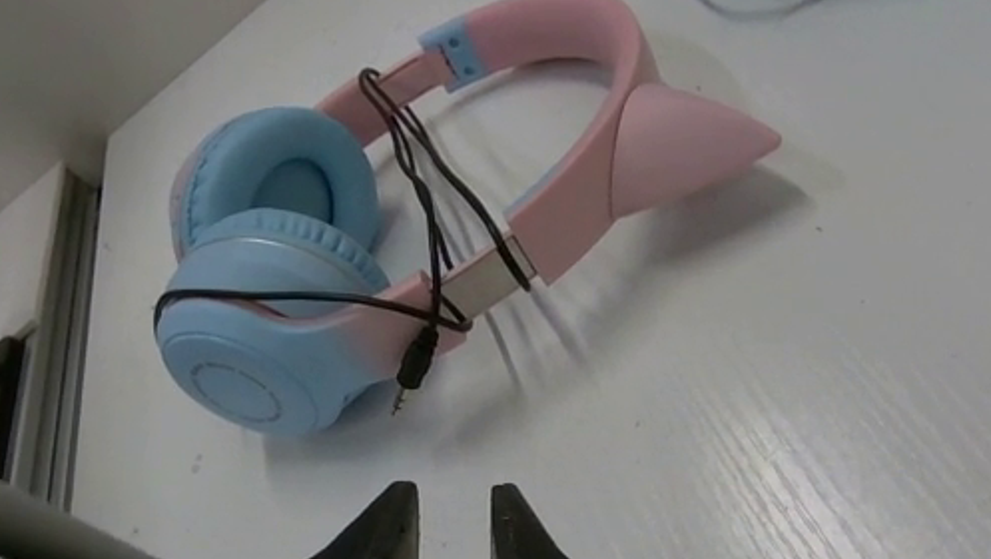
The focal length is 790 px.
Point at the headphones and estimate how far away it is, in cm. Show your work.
Location: (280, 320)
Opposite edges: (164, 357), (644, 42)
Apparent size = sqrt((644 - 164)**2 + (357 - 42)**2) = 574 px
True size ~ 18.8 cm
Depth = focal length * true size / apparent size = 790 * 18.8 / 574 = 25.9 cm
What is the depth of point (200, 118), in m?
0.525
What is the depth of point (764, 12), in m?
0.286
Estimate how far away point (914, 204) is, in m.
0.217
